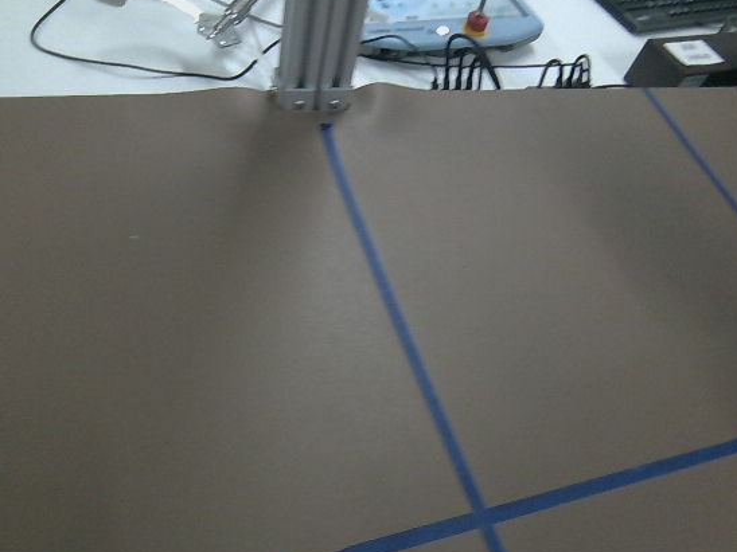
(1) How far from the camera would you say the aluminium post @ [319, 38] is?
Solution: Roughly 510 mm
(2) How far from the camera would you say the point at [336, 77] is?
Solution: Roughly 546 mm
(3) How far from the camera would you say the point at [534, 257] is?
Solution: Roughly 526 mm
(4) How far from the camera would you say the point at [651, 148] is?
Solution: Roughly 652 mm
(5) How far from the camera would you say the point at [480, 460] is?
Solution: Roughly 409 mm
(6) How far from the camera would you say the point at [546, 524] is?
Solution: Roughly 393 mm
